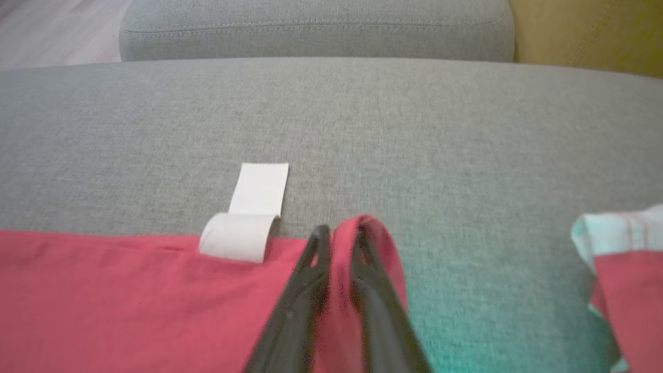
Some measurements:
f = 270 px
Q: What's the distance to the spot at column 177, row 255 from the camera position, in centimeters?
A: ~11.3 centimeters
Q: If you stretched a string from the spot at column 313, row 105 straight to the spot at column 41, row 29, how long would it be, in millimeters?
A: ~1753 millimeters
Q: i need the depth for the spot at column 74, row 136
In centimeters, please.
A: ~17.2 centimeters
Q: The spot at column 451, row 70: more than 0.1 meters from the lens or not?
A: yes
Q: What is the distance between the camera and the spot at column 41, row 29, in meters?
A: ~1.194 meters
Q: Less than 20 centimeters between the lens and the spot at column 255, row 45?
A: no
